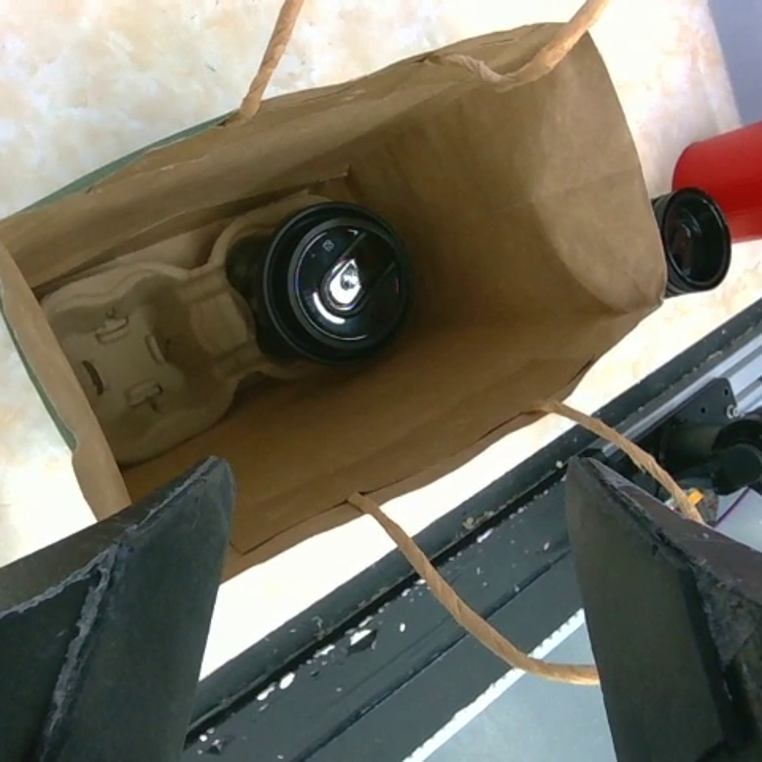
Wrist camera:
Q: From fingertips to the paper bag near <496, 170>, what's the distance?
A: 19.8 cm
